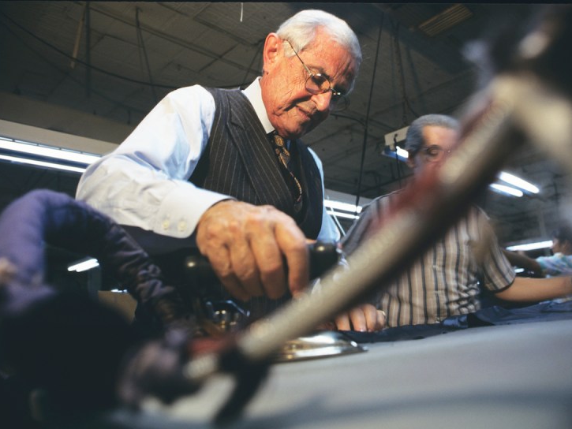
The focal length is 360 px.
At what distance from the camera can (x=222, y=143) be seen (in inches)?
43.2

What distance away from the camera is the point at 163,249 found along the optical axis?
669 millimetres

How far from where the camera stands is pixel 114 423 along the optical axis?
280 millimetres

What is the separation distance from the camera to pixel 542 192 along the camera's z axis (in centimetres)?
739

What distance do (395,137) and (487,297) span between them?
2.27 meters

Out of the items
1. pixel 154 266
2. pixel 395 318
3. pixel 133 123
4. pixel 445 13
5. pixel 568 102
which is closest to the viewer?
pixel 568 102

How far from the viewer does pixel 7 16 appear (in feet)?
12.0

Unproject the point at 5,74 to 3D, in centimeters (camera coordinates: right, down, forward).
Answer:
(-350, -175, 447)

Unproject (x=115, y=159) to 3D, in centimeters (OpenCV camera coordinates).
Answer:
(-33, -10, 68)

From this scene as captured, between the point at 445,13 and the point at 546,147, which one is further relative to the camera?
the point at 445,13

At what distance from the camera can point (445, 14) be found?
11.2 ft

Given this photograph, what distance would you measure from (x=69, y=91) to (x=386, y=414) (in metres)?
5.75

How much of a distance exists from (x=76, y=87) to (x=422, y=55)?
4.55 m

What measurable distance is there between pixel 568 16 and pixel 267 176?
986 millimetres

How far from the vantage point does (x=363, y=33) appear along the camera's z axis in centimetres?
409

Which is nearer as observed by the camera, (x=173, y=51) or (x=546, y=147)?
(x=546, y=147)

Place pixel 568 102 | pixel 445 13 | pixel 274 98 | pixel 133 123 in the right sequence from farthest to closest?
pixel 133 123
pixel 445 13
pixel 274 98
pixel 568 102

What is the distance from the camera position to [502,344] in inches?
24.8

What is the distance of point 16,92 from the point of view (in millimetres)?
4814

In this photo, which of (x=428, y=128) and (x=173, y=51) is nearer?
(x=428, y=128)

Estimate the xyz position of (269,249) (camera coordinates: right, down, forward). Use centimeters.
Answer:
(-2, 5, 47)

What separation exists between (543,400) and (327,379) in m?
0.21

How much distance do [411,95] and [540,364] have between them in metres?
5.54
